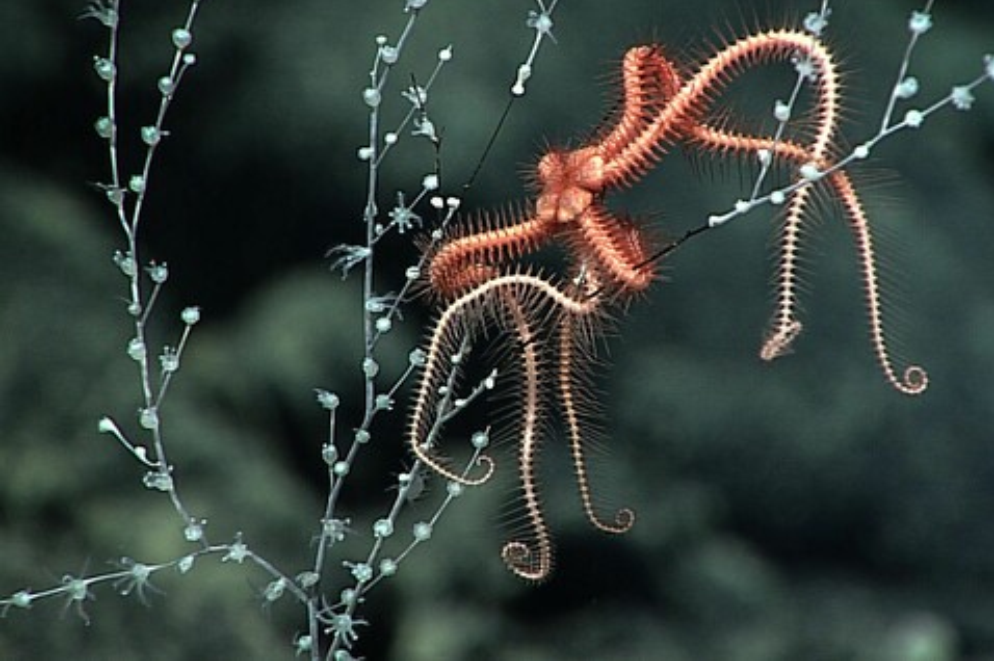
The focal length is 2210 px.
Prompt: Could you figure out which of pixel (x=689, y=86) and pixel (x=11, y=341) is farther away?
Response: Pixel (x=11, y=341)

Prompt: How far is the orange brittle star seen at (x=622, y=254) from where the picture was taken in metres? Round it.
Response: 0.54 m

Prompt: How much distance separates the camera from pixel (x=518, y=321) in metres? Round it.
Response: 0.54 m

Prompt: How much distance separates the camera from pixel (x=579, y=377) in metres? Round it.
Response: 0.55 m

